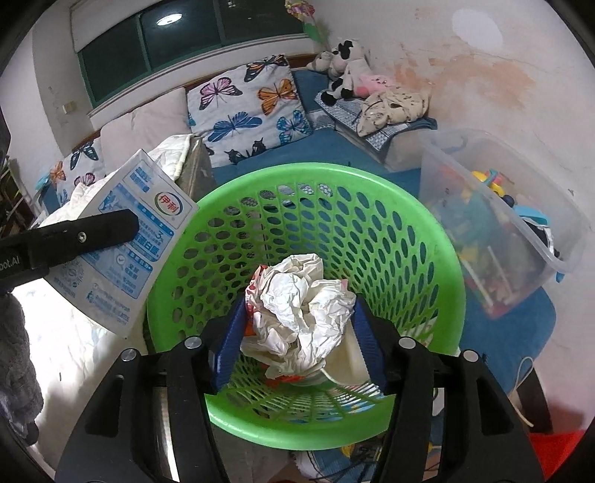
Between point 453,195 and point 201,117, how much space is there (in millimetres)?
1077

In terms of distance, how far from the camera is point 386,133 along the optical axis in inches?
27.23

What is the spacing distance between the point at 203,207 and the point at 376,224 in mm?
194

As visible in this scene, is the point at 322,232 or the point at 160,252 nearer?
the point at 160,252

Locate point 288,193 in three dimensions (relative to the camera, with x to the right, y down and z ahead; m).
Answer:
(-0.013, -0.056, 0.271)

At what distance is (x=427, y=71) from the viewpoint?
585 mm

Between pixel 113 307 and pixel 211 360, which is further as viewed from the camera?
pixel 113 307

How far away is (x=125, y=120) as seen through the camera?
83.5cm

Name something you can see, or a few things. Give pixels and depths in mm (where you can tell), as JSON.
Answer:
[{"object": "grey cloth", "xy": [15, 353]}, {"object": "crumpled white paper wad", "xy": [305, 305], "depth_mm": 107}, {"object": "basket", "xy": [335, 186], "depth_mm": 258}]

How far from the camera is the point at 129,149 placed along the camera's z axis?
2.880 feet

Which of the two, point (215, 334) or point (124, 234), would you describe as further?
point (124, 234)

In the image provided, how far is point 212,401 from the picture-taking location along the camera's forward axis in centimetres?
11.2

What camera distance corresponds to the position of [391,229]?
9.48 inches

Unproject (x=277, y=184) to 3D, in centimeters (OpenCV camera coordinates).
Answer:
(-2.5, -6.4, 26.2)

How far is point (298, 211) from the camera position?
29.2cm

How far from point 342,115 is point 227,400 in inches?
43.86

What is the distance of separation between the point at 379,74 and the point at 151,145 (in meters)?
1.19

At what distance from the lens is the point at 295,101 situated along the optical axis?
102.1 centimetres
